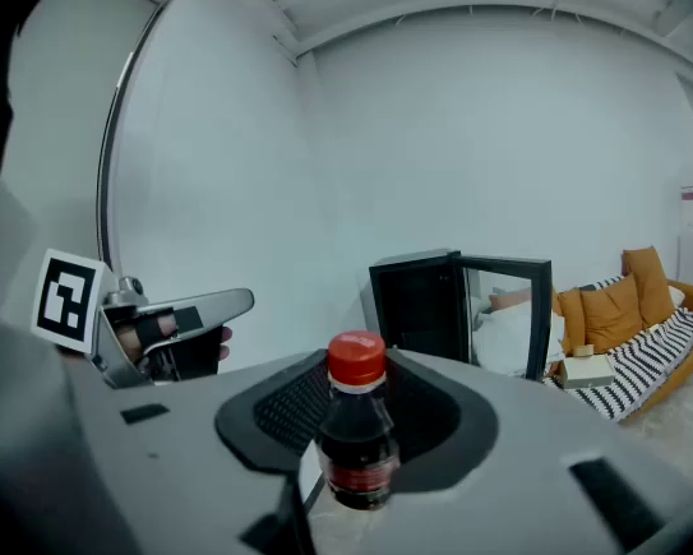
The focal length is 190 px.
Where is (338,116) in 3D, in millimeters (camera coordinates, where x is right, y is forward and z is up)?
(-63, 1038, 1070)

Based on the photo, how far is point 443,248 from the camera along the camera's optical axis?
1.005 m

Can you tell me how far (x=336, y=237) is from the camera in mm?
1201

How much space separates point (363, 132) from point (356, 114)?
0.494 ft

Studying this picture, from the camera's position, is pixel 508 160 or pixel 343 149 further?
pixel 343 149

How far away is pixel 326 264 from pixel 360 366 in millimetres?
1047

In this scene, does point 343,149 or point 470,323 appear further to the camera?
point 343,149

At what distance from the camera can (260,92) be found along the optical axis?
0.721 m

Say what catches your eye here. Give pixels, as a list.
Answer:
- small dark cola bottle (357, 443)
- fridge (416, 305)

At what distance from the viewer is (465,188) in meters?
0.893

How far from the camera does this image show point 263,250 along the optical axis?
74.3 cm

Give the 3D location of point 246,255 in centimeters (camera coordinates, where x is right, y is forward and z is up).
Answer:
(-36.8, 66.9, 7.5)

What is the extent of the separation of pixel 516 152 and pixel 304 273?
1364 millimetres

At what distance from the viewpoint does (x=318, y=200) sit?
1138 millimetres

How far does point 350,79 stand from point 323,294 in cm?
147.4

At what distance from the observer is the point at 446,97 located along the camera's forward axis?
786mm

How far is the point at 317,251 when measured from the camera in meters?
1.067

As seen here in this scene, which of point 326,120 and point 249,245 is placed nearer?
point 249,245
